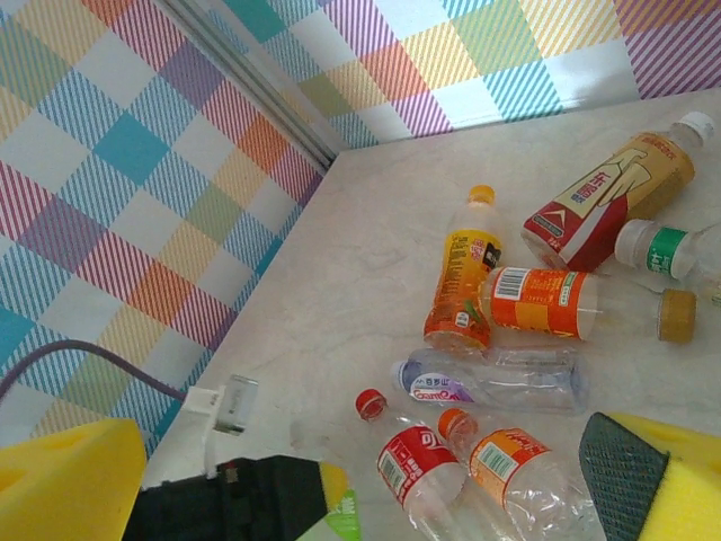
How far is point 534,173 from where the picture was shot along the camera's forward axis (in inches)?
21.36

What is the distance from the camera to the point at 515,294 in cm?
39.1

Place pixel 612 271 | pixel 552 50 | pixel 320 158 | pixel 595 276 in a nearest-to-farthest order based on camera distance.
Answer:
pixel 595 276 → pixel 612 271 → pixel 552 50 → pixel 320 158

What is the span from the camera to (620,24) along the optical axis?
45.3cm

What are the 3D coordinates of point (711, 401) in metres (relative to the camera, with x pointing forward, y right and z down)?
(0.312, 0.253, 0.092)

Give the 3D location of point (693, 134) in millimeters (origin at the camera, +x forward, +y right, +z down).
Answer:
(390, 301, -122)

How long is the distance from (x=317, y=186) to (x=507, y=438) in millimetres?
744

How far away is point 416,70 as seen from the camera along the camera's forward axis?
640 mm

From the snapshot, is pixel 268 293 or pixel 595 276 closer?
pixel 595 276

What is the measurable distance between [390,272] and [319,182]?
43.7 cm

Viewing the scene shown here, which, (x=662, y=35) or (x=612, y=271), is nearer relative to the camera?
(x=612, y=271)

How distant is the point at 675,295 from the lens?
32.4 centimetres

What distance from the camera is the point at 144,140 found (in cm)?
73.6

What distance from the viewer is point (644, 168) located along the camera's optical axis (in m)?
0.38

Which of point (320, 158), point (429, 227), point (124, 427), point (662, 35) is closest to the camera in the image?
point (124, 427)

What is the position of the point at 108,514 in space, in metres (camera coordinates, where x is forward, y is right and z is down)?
(0.081, -0.046, 0.045)

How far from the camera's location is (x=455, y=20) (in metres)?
0.54

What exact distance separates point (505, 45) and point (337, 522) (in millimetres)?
553

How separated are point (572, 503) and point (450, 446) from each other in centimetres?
11.5

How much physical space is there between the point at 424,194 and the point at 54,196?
55.4 cm

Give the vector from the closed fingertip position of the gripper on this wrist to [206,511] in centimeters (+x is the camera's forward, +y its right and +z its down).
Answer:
(21.4, -10.5, 13.2)

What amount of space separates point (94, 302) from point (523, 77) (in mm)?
717

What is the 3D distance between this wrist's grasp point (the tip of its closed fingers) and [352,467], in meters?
0.41

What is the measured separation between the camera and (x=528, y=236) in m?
0.42

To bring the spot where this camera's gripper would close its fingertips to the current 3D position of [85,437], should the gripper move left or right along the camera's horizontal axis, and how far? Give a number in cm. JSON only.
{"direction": "left", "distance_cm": 5.0}

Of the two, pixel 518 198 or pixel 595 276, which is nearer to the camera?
pixel 595 276

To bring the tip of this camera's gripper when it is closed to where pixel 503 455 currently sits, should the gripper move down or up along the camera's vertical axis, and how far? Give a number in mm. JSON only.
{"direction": "down", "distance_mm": 97}
